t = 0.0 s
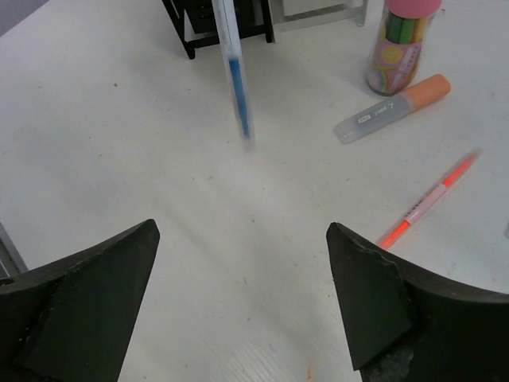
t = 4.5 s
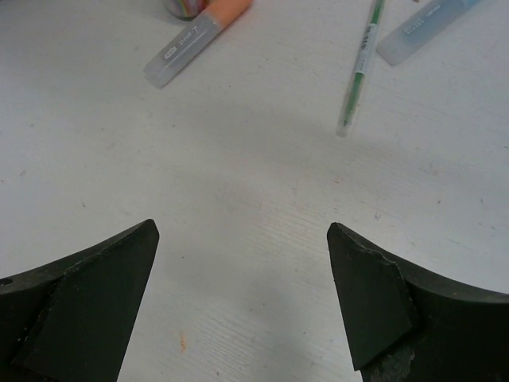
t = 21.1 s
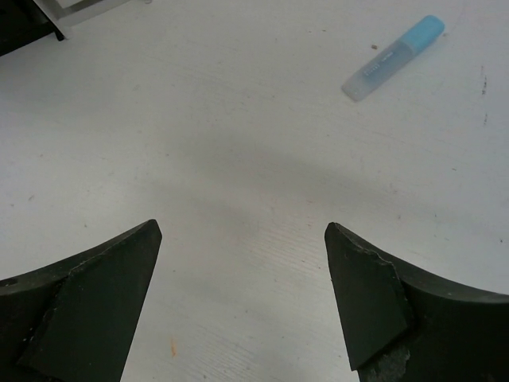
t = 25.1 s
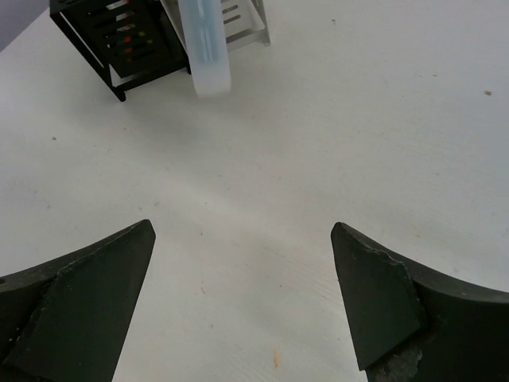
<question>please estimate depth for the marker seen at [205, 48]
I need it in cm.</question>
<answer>About 17.9cm.</answer>
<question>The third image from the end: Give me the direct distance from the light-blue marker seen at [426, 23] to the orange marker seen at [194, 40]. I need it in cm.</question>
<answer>About 19.1cm.</answer>
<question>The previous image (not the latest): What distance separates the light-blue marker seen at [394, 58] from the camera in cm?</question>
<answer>29.9cm.</answer>
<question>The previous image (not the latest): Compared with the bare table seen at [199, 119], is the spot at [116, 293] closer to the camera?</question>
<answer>Yes</answer>
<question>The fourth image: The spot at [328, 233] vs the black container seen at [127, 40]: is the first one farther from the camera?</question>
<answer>No</answer>
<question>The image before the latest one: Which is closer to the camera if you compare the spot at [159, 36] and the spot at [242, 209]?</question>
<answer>That's the spot at [242, 209].</answer>
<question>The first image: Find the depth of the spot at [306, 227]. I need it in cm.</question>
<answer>Approximately 29.1cm.</answer>
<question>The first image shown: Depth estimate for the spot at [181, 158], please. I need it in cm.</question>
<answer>Around 34.4cm.</answer>
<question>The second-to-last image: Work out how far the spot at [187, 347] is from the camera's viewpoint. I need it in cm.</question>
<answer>24.8cm.</answer>
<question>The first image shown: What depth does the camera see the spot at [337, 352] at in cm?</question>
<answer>Somewhere near 24.9cm.</answer>
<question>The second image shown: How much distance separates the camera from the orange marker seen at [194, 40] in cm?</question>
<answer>Roughly 26.6cm.</answer>
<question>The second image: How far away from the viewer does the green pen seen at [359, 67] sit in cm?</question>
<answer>Approximately 25.4cm.</answer>
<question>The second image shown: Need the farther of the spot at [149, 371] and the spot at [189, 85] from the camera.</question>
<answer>the spot at [189, 85]</answer>
